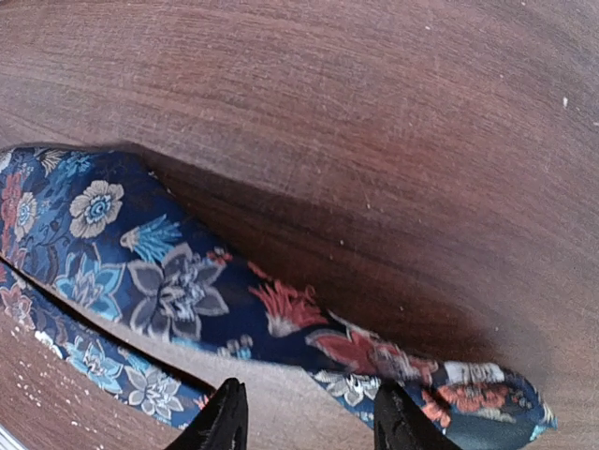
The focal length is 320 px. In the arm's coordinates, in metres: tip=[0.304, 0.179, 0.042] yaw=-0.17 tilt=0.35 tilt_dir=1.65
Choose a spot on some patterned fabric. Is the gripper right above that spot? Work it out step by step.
Patterned fabric: at (94, 229)
Spot straight below the gripper: (312, 371)
Error right in the picture ≈ -0.094 m
Error up in the picture ≈ 0.052 m
Picture right, in the arm's axes = (cos(yaw), sin(yaw)) = (cos(-0.17), sin(-0.17)) = (0.986, -0.169)
Picture up, in the arm's axes = (-sin(yaw), cos(yaw)) = (0.169, 0.986)
Move = error right × picture right + error up × picture up = -0.094 × (0.986, -0.169) + 0.052 × (0.169, 0.986) = (-0.084, 0.067) m
Target = tip + move = (0.304, 0.179) + (-0.084, 0.067) = (0.220, 0.246) m
Distance to move = √((-0.084)² + 0.067²) = 0.107 m
Lined up (within 0.02 m)? 0.107 ≥ 0.02, so no
